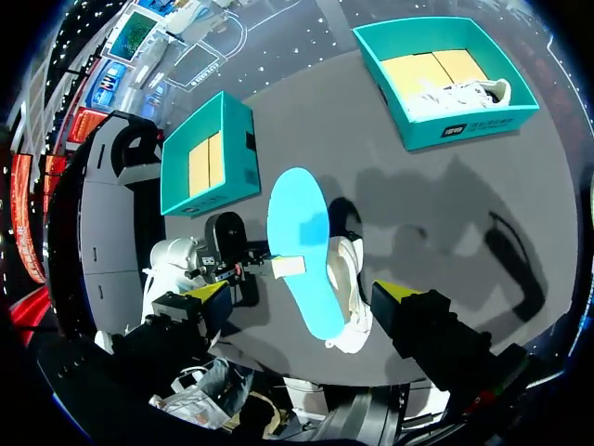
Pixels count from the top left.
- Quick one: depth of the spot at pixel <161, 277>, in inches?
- 12.6 inches from the camera.
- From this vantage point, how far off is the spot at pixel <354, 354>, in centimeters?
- Its depth is about 40.8 centimeters.
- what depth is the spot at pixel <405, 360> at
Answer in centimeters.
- 34.5 centimeters, roughly.
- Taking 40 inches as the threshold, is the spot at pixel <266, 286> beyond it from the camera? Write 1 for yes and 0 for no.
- 0
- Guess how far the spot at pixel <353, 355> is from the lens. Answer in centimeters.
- I'd estimate 40.9 centimeters.
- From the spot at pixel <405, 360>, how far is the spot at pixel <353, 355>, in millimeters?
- Around 143 millimeters.
